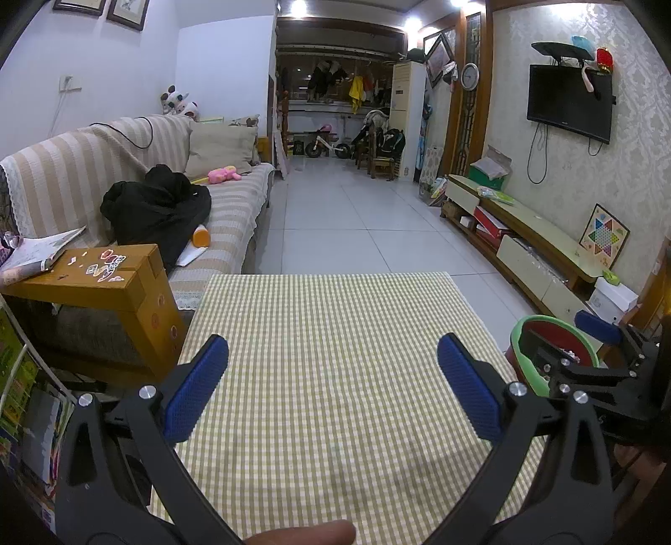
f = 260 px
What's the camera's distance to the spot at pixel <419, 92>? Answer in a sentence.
As far as I can tell, the spot at pixel <419, 92> is 262 centimetres from the camera.
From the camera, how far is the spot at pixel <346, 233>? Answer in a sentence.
The photo places the spot at pixel <346, 233> at a depth of 178 centimetres.
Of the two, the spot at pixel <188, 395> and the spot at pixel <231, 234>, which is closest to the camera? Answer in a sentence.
Of the spot at pixel <188, 395> and the spot at pixel <231, 234>, the shallower in depth is the spot at pixel <188, 395>.
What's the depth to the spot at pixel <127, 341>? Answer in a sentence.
The spot at pixel <127, 341> appears at a camera distance of 42 centimetres.
